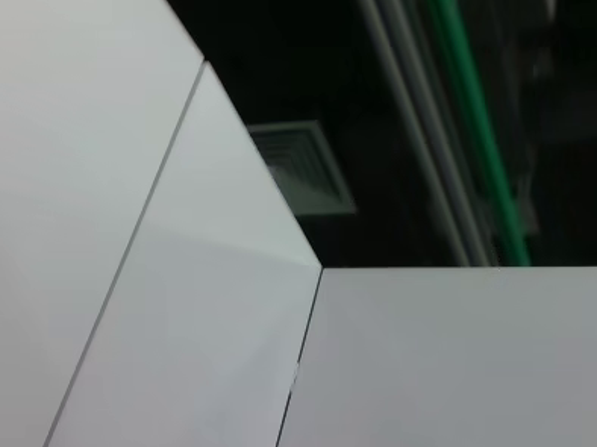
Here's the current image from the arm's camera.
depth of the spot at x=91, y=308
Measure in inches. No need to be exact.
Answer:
I'd estimate 33 in.
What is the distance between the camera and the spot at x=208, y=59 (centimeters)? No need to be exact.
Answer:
303 cm from the camera.
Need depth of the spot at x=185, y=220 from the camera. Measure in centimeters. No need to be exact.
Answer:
I'd say 98 cm.
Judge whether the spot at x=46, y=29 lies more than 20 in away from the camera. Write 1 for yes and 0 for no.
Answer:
1
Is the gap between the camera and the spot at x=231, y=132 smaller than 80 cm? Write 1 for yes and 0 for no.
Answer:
0
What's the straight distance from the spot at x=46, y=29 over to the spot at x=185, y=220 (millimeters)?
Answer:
Just about 267 mm.
